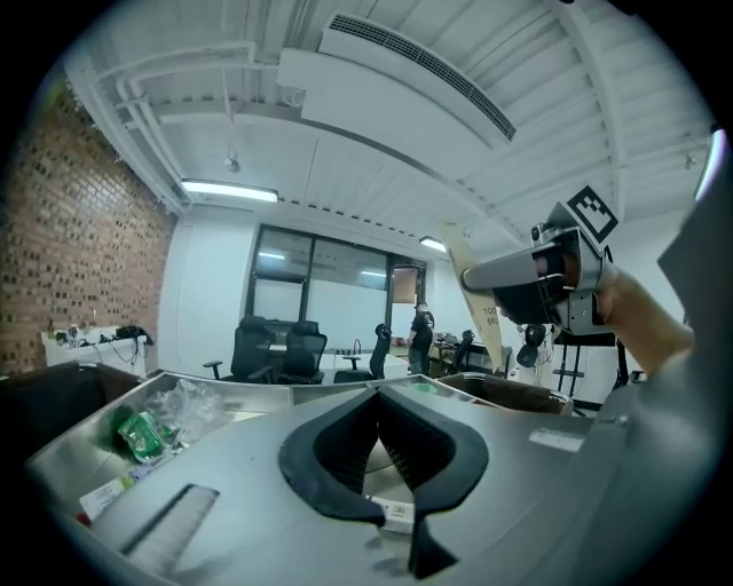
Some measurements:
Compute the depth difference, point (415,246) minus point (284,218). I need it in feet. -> 2.8 feet
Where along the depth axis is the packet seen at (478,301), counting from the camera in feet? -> 0.5 feet
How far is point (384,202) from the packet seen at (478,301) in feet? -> 8.0 feet
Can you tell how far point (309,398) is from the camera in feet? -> 1.2 feet
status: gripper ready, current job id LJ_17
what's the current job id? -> it's LJ_17
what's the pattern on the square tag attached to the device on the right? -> it has a blocky black and white pattern, like a fiducial marker.
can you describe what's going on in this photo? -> it's a wide fisheye view of an office-like room with white walls, a white ceiling and several dark office chairs. in front there's a gripper with black fingers over some metal bins, one holding plastic packaging. on the right, someone's arm reaches in with another gripper-like device holding a flat tan item, and a person stands in the background.
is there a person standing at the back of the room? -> yes, someone in dark clothes is standing back there.
